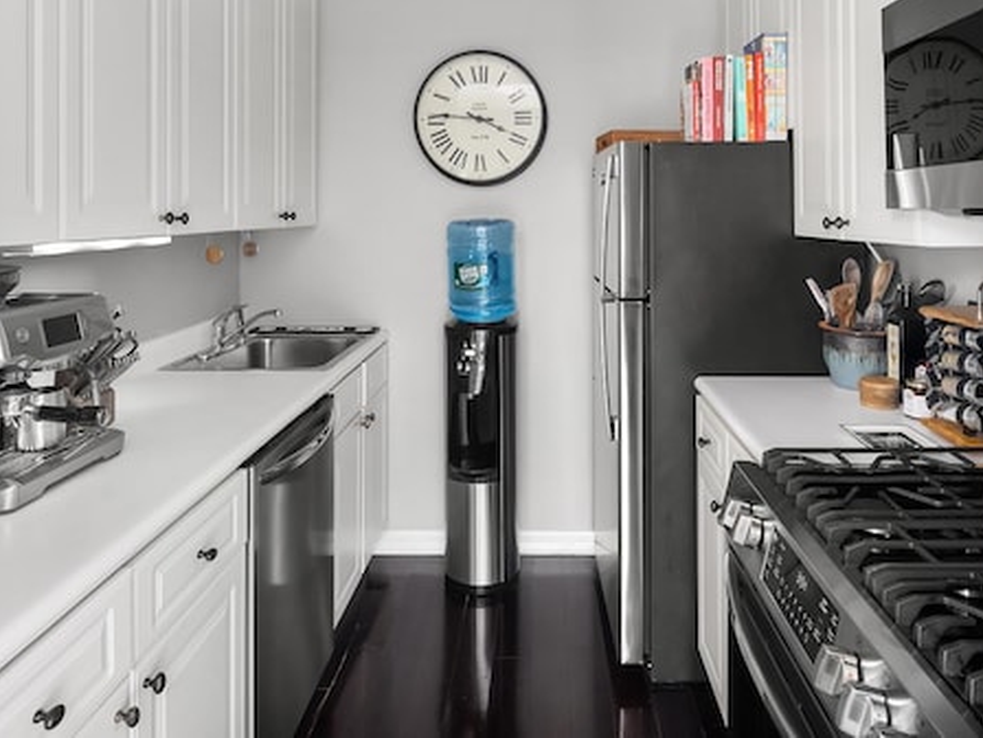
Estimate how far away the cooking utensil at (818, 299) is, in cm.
235.4
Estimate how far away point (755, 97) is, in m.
2.518
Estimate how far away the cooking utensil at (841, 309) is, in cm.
228.5
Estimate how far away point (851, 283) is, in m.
2.359
